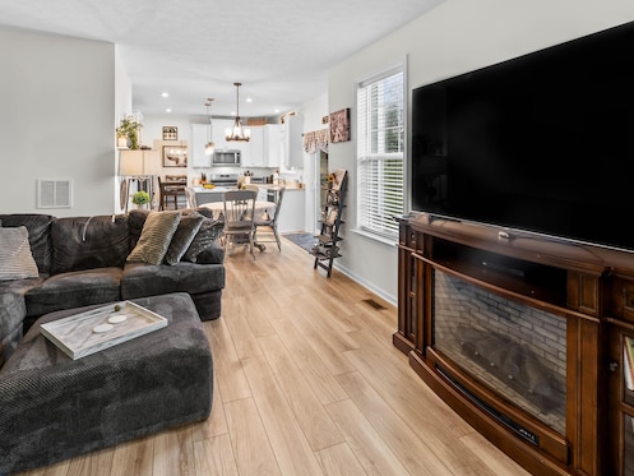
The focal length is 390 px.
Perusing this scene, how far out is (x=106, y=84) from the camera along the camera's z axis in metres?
4.05

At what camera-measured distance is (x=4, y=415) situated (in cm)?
160

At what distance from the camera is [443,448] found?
1.87 metres

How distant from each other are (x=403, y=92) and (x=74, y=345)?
3.19 meters

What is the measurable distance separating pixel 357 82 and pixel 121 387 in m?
3.77

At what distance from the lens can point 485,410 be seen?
1.97 m

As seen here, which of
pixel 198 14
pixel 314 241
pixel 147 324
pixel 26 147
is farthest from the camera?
pixel 314 241

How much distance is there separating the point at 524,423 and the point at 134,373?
181 centimetres

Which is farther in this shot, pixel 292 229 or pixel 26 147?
pixel 292 229

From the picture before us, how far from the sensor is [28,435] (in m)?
1.66

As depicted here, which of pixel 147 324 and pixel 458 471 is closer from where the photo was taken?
pixel 458 471

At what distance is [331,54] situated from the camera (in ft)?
14.3

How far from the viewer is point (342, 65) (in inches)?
185

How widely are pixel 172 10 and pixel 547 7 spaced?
2727 mm

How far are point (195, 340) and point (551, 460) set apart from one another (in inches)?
67.6

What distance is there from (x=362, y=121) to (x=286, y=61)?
1.26 m

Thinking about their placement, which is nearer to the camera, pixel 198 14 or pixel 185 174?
pixel 198 14

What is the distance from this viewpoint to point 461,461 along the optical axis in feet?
5.88

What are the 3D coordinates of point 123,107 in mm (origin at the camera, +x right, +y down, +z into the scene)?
(-2441, -1637, 4811)

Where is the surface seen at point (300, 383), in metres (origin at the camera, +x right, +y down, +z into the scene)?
(-0.11, 0.91, 2.44)

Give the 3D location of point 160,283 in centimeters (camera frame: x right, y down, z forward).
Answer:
(-130, 38, 319)

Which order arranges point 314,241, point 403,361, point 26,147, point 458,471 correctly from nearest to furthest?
point 458,471 < point 403,361 < point 26,147 < point 314,241

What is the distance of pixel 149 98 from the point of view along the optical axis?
7.07 m
